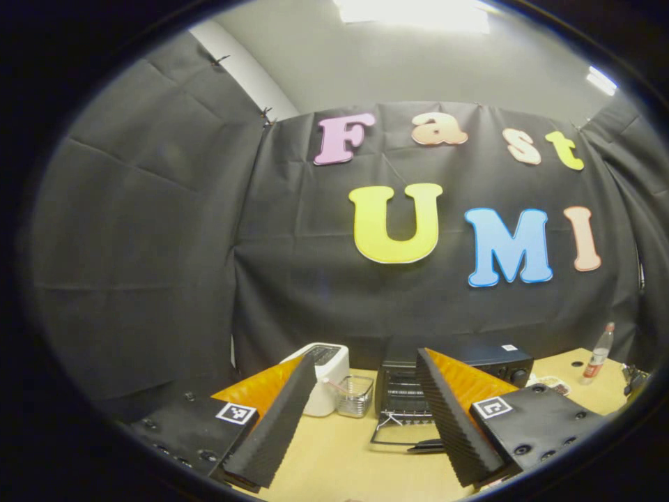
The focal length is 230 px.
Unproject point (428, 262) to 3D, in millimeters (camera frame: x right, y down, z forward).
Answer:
(324, 45, 718)

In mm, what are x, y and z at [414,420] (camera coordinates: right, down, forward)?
(178, 462, 360)

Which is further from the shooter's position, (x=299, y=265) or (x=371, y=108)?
(x=371, y=108)

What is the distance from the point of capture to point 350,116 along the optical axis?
1023mm

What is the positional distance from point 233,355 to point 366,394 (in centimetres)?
70.4

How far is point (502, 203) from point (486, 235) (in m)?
0.183

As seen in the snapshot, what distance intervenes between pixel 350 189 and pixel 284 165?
15.91 inches

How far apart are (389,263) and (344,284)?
0.594 ft

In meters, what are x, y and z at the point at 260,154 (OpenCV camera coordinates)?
(-0.424, -0.604, 1.087)

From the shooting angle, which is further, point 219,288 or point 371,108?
point 371,108

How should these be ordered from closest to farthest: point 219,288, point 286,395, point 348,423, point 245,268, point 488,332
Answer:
point 286,395, point 348,423, point 488,332, point 219,288, point 245,268

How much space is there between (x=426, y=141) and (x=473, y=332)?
0.916 metres

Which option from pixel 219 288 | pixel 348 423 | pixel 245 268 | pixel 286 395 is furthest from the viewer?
pixel 245 268

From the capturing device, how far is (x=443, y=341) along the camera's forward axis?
0.504 m

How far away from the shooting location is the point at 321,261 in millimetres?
834

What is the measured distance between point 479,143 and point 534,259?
62.9 centimetres

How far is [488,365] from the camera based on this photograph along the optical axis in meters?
0.313

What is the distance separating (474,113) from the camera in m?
0.775

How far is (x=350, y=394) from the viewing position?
0.423m

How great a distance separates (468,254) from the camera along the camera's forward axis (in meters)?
0.676

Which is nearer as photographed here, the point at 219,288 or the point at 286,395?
the point at 286,395

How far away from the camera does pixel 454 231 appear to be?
714 mm

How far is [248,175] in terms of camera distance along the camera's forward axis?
1.026 m
